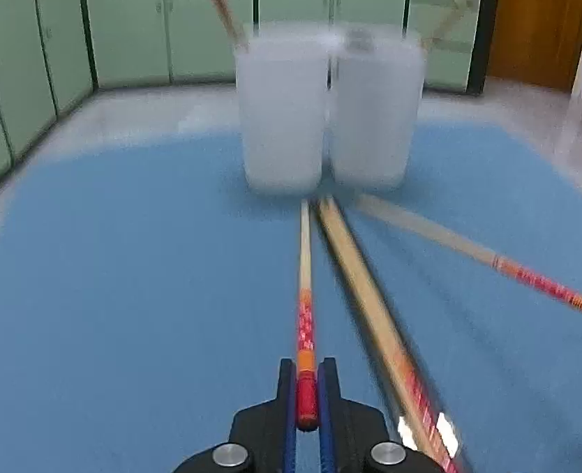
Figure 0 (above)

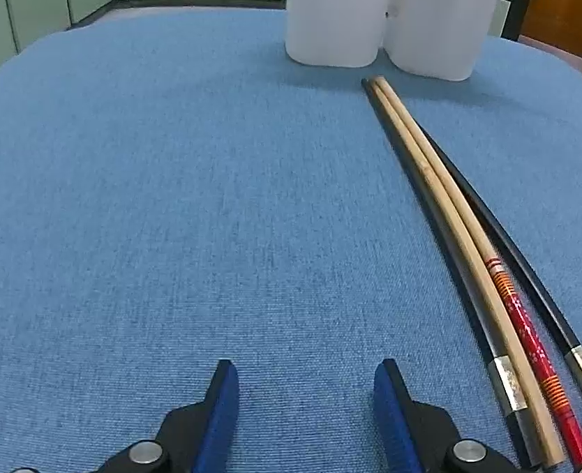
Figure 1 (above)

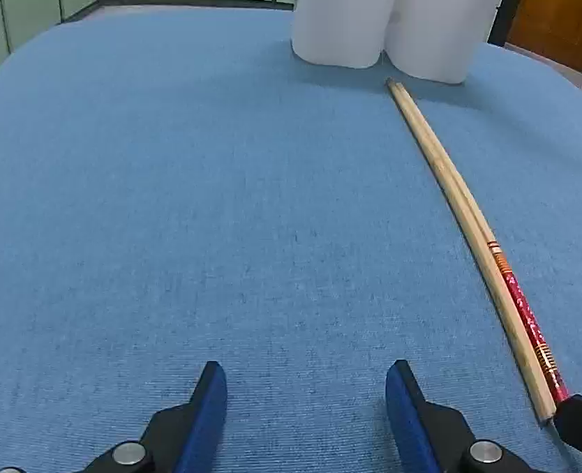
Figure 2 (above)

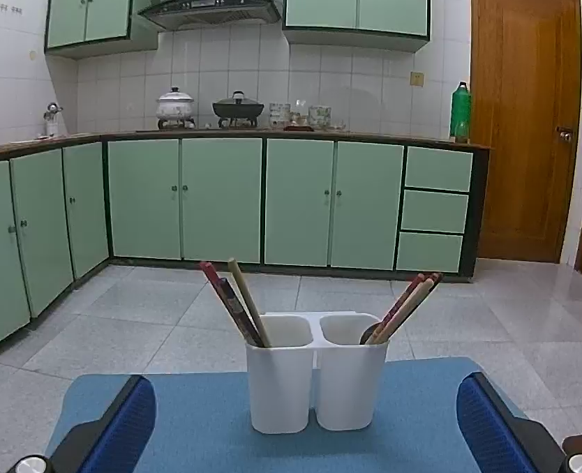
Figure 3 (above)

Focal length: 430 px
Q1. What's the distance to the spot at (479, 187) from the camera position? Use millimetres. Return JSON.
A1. {"result_mm": 2140}

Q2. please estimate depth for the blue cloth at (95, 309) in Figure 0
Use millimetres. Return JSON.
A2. {"result_mm": 252}

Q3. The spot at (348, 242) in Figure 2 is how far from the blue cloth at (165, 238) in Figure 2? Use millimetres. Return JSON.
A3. {"result_mm": 72}

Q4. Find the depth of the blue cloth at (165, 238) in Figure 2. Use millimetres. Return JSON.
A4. {"result_mm": 160}

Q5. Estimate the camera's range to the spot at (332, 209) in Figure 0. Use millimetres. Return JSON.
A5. {"result_mm": 331}

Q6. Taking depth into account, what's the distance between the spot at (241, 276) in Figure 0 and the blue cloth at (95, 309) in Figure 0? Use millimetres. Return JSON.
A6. {"result_mm": 99}

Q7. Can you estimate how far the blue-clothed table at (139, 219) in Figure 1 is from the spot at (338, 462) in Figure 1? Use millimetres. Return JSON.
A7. {"result_mm": 118}

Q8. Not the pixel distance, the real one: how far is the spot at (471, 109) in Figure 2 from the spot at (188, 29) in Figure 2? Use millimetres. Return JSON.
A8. {"result_mm": 234}

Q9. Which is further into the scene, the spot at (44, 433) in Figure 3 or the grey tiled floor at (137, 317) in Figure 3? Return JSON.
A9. {"result": "grey tiled floor at (137, 317) in Figure 3"}

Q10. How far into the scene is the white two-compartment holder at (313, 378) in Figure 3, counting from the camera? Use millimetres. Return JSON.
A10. {"result_mm": 464}

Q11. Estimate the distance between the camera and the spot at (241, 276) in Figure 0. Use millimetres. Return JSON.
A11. {"result_mm": 276}

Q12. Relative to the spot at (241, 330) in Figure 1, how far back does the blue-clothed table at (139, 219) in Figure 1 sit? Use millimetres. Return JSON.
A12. {"result_mm": 31}

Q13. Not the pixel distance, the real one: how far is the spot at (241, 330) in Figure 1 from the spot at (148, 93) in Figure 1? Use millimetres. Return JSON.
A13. {"result_mm": 170}

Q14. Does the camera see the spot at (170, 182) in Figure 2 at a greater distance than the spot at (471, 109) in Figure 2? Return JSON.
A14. {"result": false}

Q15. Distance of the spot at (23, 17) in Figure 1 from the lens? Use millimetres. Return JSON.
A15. {"result_mm": 1260}

